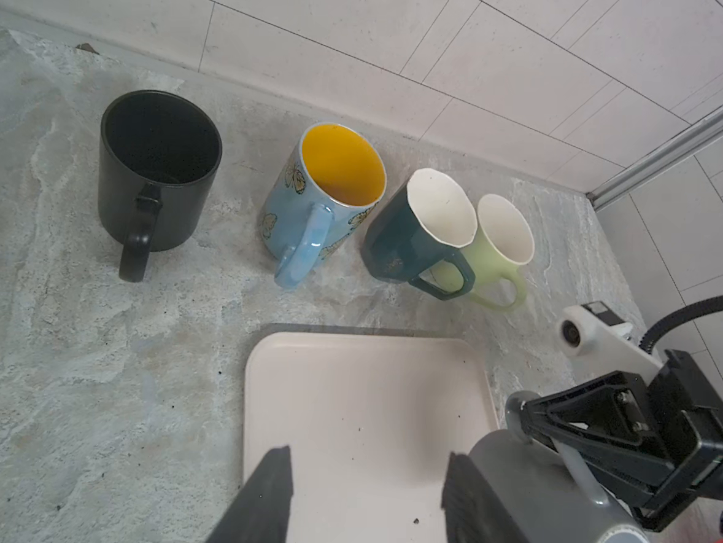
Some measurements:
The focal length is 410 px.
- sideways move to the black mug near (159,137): 166 mm to the left
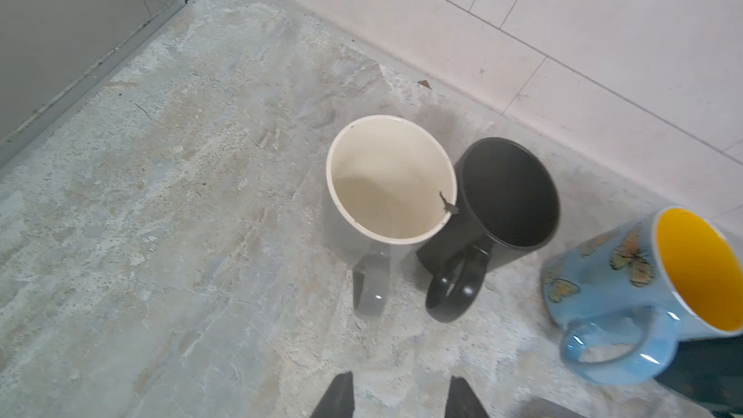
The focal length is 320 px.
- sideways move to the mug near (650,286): 167 mm to the right
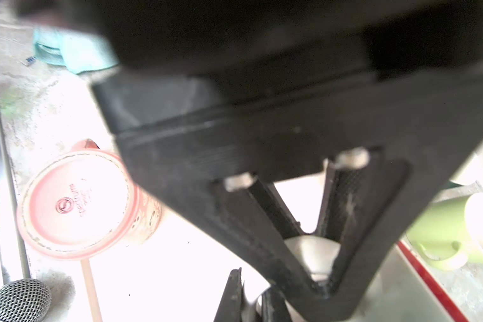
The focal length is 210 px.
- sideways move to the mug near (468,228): 269 mm to the right
